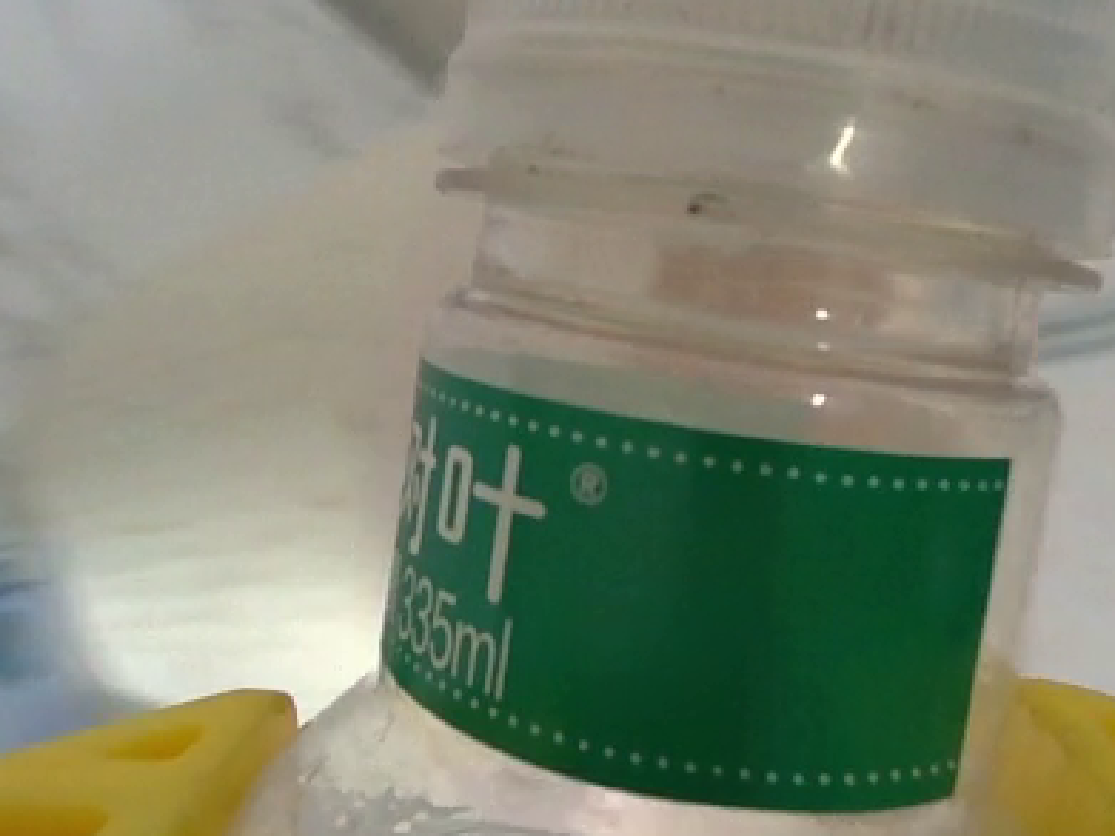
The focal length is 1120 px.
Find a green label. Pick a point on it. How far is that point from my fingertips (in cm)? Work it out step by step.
Where the fingertips would meet: at (634, 742), depth: about 9.5 cm
Green label: at (668, 612), depth: about 7.0 cm
Ahead = object depth - fingertip depth = 7.0 - 9.5 = -2.5 cm
Right of the fingertips: about 0.2 cm
Down from the fingertips: about -1.6 cm
Distance = sqrt(ahead^2 + right^2 + down^2) = sqrt((-2.5)^2 + 0.2^2 + (-1.6)^2) = 3.0 cm
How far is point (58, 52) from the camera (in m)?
0.461
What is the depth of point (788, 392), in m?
0.069
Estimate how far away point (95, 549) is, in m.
0.361
